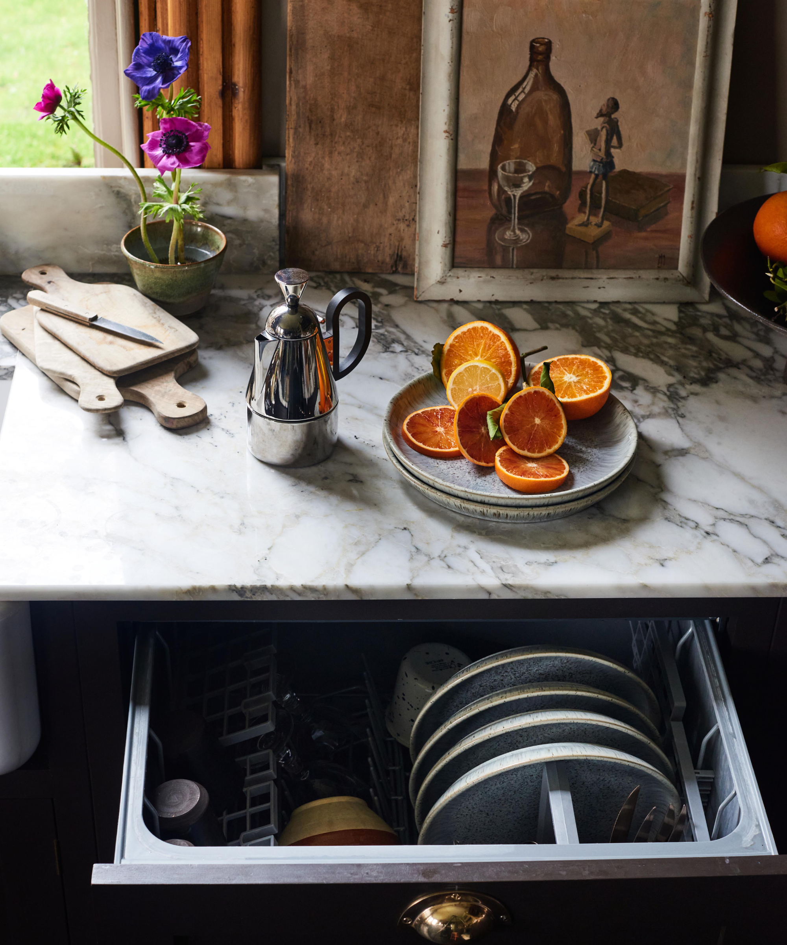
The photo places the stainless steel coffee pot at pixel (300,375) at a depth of 147 centimeters.
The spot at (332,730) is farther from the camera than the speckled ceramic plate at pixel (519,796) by 23 centimeters.
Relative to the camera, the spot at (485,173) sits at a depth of 178 centimeters.
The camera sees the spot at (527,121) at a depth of 176 centimeters.
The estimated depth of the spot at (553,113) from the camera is 176 centimeters.
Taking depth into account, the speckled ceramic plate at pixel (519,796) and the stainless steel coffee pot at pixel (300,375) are 49 centimeters apart.
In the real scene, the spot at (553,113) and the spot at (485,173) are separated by 11 centimeters, point to point.
